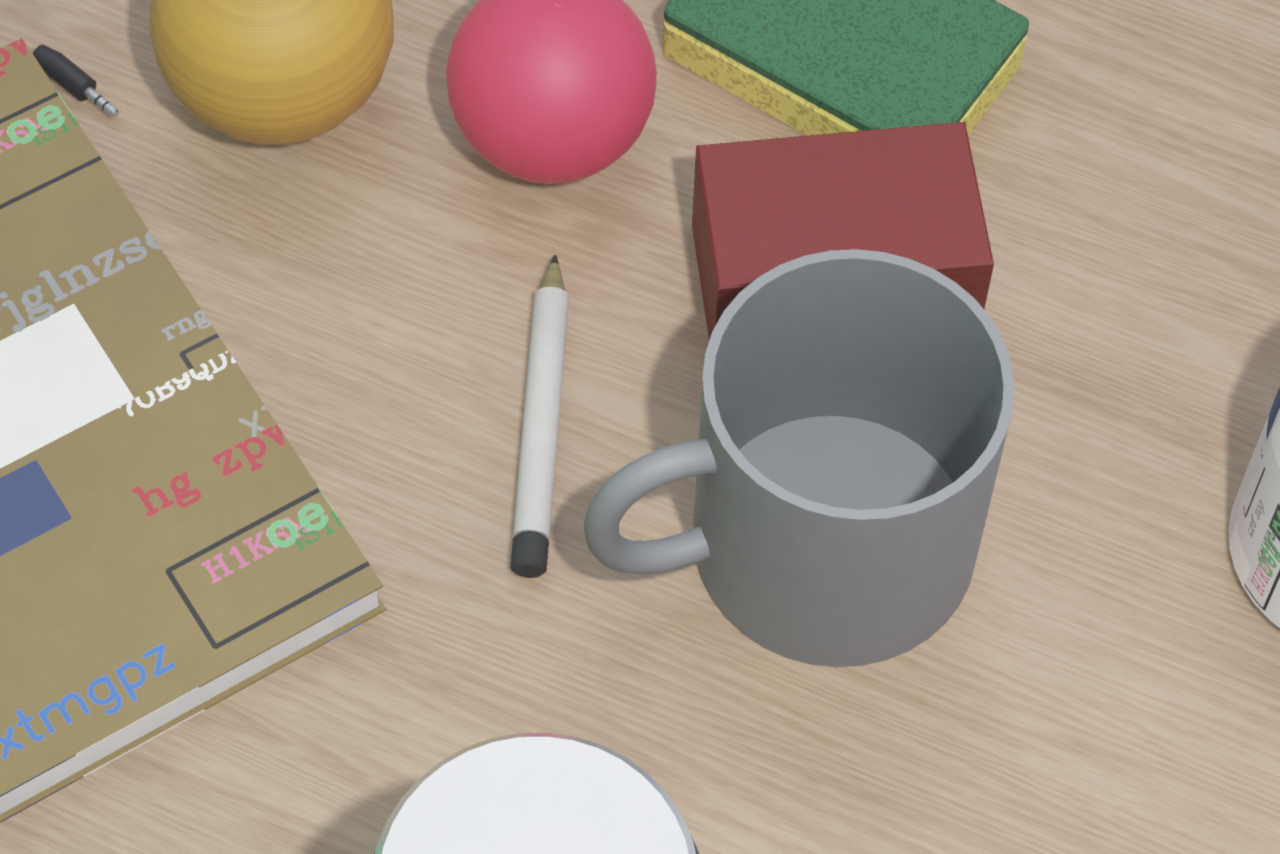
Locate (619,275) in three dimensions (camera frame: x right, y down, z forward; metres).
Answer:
(-0.007, -0.048, 0.994)

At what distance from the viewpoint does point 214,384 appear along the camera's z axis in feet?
3.127

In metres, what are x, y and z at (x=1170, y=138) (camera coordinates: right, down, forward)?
(0.174, -0.094, 1.023)

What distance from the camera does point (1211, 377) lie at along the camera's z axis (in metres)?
0.979

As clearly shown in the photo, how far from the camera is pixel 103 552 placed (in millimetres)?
925

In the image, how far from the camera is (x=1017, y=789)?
2.987 feet

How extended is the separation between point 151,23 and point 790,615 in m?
0.280

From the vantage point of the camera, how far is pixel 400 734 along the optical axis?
916mm

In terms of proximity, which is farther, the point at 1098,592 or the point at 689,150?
the point at 689,150

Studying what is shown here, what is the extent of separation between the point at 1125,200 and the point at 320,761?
319mm

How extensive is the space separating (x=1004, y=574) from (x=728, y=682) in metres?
0.091

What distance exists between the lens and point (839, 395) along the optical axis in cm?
95.5

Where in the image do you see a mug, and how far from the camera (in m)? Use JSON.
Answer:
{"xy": [839, 429], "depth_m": 0.964}

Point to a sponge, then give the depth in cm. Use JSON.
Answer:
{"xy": [852, 58], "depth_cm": 100.6}

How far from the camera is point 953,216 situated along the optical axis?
952mm

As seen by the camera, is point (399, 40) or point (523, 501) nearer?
point (523, 501)

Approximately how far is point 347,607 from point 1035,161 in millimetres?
273

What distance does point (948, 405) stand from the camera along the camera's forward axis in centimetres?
92.8

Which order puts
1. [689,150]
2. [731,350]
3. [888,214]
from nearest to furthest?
[731,350]
[888,214]
[689,150]
